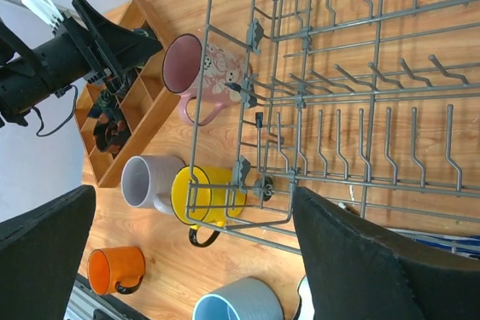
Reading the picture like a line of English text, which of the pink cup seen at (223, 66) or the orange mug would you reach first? the orange mug
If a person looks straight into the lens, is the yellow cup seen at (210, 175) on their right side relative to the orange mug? no
